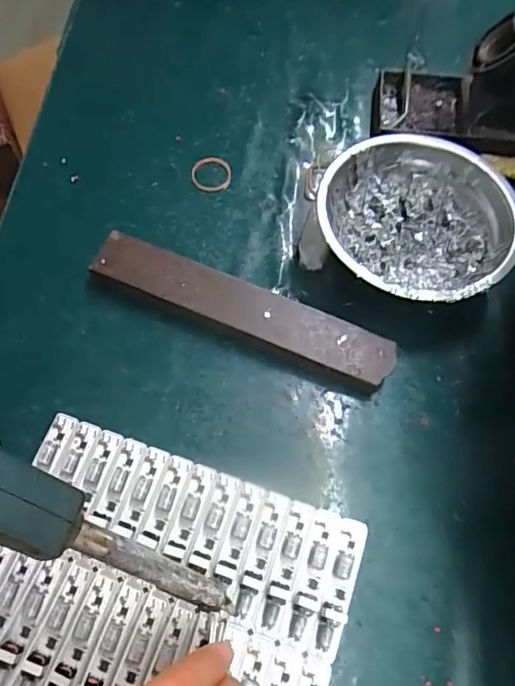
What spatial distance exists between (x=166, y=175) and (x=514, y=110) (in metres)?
0.251

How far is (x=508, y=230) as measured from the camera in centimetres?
33.7

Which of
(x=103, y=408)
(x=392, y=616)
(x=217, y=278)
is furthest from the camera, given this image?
(x=217, y=278)

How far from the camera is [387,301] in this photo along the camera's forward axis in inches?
13.61

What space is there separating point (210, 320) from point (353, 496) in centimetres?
14.0

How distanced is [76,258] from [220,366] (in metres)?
0.130

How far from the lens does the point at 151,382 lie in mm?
307

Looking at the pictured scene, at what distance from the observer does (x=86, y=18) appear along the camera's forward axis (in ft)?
1.733

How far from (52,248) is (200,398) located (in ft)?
0.518

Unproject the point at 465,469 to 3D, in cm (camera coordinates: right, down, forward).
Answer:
(12.2, 7.7, 29.7)

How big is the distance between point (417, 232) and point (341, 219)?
0.055 metres

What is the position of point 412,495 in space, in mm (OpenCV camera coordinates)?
(89, 90, 287)

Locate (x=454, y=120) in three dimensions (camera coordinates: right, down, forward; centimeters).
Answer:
(14.9, -16.7, 41.9)

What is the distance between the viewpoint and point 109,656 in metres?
0.228

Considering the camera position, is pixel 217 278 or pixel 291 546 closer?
pixel 291 546

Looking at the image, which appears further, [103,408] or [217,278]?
[217,278]

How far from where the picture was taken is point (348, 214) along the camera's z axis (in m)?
0.367

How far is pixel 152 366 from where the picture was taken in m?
0.313

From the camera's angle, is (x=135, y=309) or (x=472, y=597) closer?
(x=472, y=597)

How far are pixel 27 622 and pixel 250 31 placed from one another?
20.14 inches

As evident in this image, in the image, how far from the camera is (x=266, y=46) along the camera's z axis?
0.460 m

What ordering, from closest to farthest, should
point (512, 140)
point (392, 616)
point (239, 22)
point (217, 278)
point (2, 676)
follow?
point (2, 676) < point (392, 616) < point (217, 278) < point (512, 140) < point (239, 22)

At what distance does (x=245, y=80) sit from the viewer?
1.431 feet
